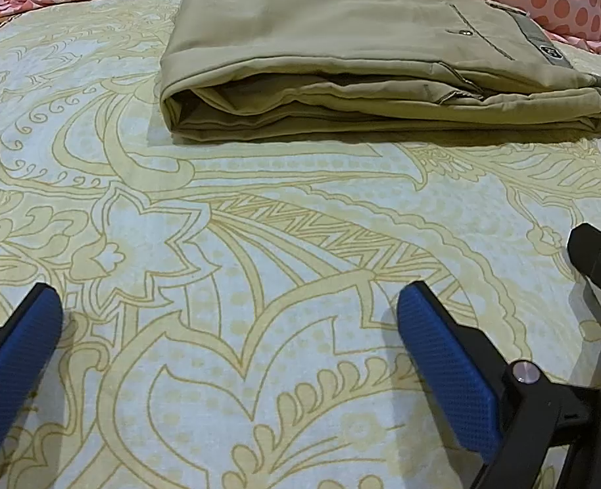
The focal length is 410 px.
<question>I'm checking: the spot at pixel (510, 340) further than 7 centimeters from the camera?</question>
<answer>Yep.</answer>
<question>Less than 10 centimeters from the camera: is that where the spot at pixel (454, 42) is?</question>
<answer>Nope.</answer>
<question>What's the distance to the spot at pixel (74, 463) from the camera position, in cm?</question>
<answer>8.0 centimeters.</answer>
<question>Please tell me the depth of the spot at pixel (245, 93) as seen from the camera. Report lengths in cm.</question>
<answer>16.5 centimeters.</answer>
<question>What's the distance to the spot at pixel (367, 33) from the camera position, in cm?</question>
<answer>24.2 centimeters.</answer>
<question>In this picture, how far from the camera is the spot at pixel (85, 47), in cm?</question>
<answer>23.6 centimeters.</answer>
